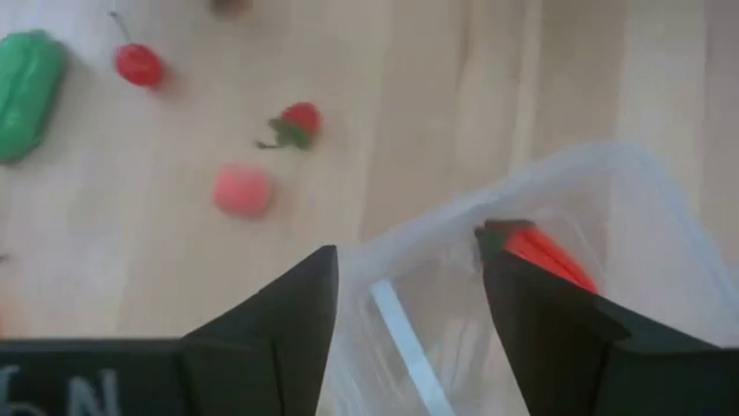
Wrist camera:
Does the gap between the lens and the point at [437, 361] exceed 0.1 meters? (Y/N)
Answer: Y.
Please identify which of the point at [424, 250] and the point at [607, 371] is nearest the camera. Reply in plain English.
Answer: Checking the point at [424, 250] against the point at [607, 371], the one with less depth is the point at [607, 371].
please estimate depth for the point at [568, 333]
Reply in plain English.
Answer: Seen from the camera, the point at [568, 333] lies at a depth of 0.068 meters.
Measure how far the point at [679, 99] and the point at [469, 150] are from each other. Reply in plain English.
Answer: The distance from the point at [679, 99] to the point at [469, 150] is 0.126 meters.
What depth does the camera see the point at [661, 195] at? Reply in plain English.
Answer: The image puts the point at [661, 195] at a depth of 0.211 meters.
